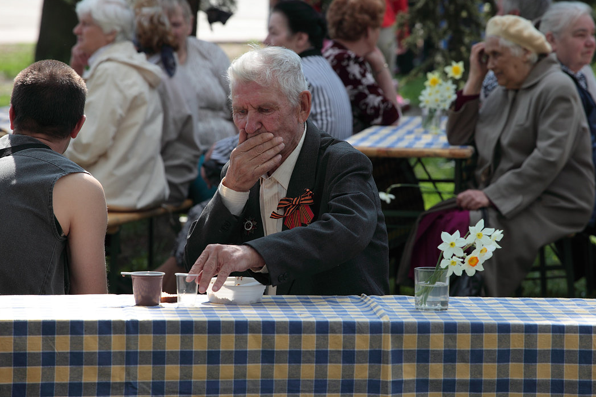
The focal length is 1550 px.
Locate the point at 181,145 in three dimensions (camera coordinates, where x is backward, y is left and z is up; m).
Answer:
(-10.70, 0.80, 0.37)

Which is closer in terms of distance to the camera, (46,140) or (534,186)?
(46,140)

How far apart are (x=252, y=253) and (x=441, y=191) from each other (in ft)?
18.1

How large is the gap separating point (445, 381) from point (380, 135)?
6589mm

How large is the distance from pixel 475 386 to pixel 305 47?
6.85 m

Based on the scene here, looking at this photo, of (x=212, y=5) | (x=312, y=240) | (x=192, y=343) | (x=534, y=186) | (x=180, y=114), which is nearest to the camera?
(x=192, y=343)

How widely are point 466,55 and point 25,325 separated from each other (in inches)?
423

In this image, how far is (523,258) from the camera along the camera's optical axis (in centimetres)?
855

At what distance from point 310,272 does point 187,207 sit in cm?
610

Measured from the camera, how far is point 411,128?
1140 cm

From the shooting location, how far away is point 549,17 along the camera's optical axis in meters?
10.0

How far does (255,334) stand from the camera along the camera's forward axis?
3.80 m

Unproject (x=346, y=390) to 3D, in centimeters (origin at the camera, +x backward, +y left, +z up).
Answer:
(-384, -12, -48)

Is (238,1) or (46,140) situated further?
(238,1)

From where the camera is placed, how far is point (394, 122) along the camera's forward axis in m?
11.7

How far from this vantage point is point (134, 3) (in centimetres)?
1135

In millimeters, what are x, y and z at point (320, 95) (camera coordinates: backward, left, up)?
(-9647, -143, 641)

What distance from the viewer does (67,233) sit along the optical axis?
4.92 metres

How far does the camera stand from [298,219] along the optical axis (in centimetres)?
508

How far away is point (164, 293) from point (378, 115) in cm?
711

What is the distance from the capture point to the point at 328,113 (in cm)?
975

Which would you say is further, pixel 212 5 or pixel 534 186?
pixel 212 5

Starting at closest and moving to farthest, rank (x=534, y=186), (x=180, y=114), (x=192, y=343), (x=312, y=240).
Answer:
(x=192, y=343), (x=312, y=240), (x=534, y=186), (x=180, y=114)
